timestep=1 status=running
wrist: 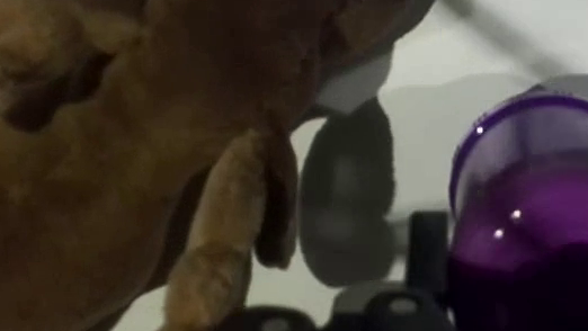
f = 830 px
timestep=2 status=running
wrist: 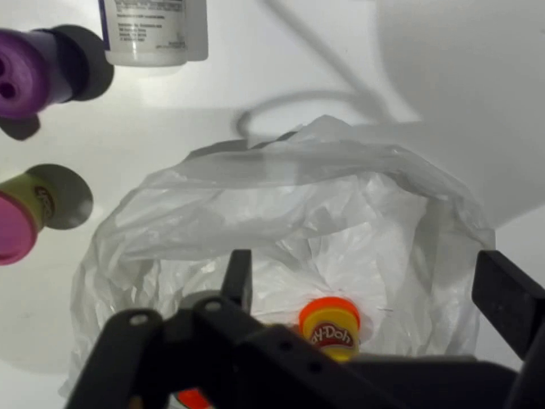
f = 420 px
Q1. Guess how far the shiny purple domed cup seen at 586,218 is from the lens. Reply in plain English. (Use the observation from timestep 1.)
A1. Looks like 0.133 m.

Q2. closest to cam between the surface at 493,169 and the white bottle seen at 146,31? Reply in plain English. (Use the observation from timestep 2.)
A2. Pretty sure it's the white bottle seen at 146,31.

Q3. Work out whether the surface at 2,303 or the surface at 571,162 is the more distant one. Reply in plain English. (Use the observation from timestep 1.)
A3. I think the surface at 2,303.

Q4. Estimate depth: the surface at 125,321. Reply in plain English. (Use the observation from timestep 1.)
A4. I'd estimate 0.268 m.

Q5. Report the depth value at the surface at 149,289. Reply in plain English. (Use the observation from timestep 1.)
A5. I'd estimate 0.259 m.

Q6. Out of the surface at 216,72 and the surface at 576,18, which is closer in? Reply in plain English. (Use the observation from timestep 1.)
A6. The closer one is the surface at 216,72.

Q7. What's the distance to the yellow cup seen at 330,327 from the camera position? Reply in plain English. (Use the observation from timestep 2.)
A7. 0.314 m from the camera.

